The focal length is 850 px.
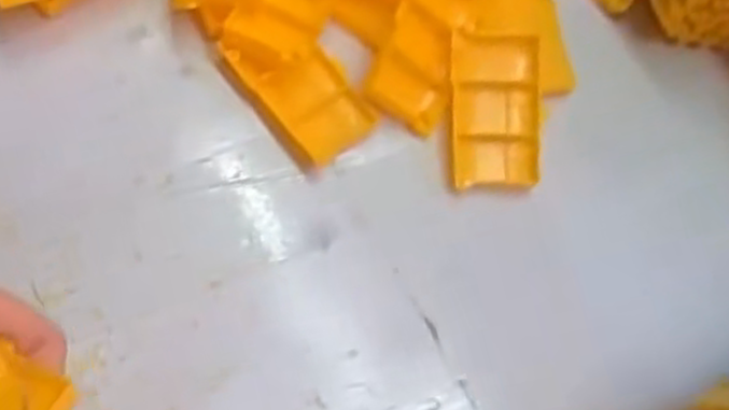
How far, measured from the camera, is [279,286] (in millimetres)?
334

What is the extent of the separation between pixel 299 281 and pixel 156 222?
0.204ft

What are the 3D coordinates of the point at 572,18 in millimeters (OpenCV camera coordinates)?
(86, -78, 396)

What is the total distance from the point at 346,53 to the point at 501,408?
15.7 centimetres

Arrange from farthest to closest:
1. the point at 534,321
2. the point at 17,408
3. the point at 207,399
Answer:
the point at 534,321 → the point at 207,399 → the point at 17,408

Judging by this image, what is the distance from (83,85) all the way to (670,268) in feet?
0.824

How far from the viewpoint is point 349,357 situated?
0.328 metres

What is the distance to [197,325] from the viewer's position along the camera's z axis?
1.059ft

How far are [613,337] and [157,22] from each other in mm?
227

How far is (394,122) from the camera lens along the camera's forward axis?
36.5 cm

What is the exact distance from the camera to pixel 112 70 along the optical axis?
35.2cm

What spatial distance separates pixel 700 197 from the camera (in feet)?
1.262

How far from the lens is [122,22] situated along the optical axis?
359mm

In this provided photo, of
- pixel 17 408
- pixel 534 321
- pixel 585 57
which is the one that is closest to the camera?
pixel 17 408

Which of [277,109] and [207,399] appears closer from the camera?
[207,399]

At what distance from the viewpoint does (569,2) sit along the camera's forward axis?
397mm

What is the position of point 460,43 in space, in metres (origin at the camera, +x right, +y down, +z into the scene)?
(0.037, -0.065, 0.369)

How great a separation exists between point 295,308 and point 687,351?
15.5cm

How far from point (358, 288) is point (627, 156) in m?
0.131

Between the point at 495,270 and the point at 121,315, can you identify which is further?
the point at 495,270

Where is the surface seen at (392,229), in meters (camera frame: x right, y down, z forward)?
(0.010, 0.011, 0.351)

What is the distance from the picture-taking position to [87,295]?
31.7 centimetres
